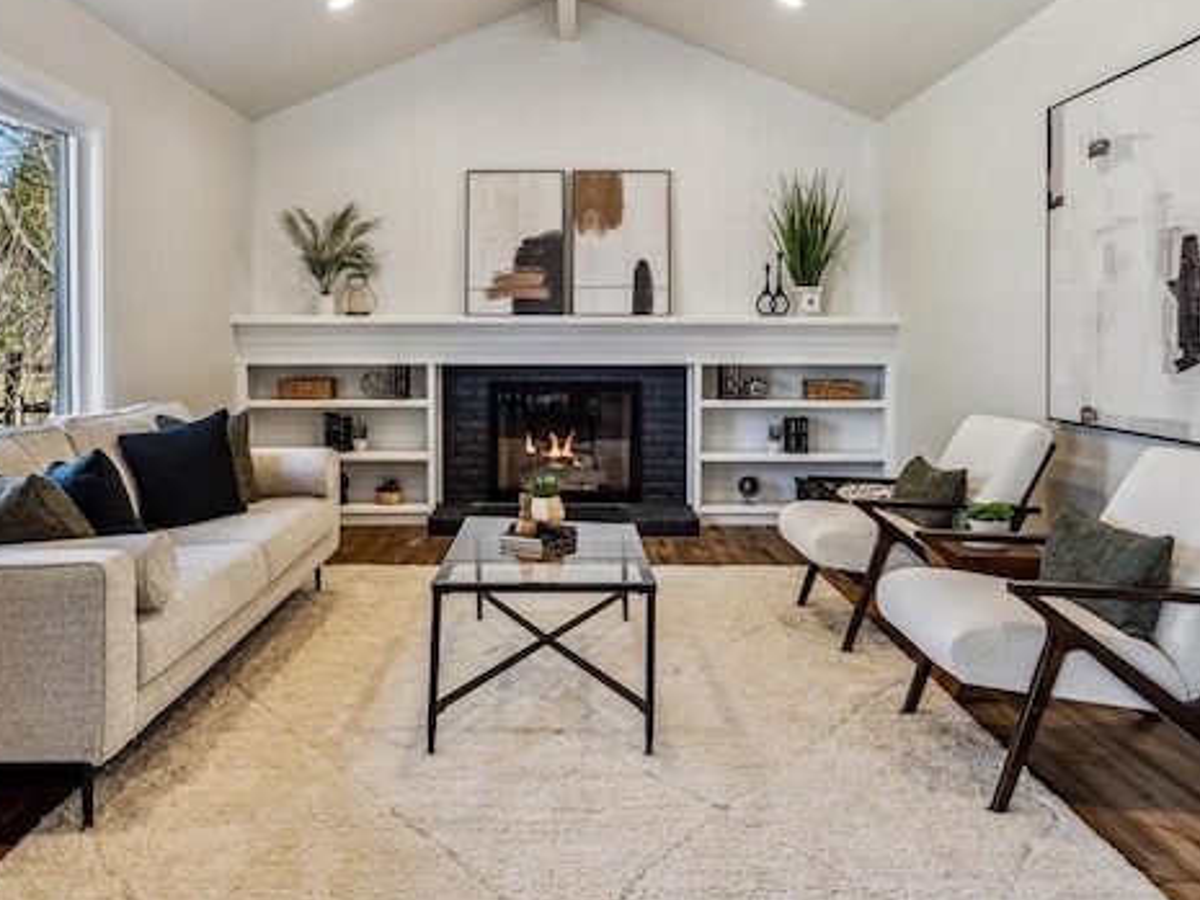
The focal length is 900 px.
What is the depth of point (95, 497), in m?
2.957
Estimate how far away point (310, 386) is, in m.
6.004
